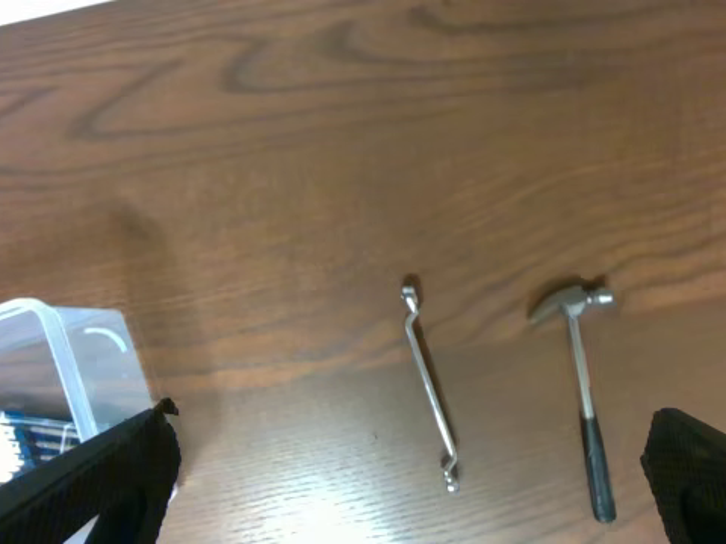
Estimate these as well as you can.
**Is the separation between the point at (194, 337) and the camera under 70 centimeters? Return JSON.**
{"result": true}

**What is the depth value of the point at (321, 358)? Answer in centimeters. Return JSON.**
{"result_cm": 40.4}

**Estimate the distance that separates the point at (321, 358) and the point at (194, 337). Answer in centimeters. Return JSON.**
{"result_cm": 10.8}

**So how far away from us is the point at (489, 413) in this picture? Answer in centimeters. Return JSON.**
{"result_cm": 38.4}

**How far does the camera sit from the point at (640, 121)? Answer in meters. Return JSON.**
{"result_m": 0.377}

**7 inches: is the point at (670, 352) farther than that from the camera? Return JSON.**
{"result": true}

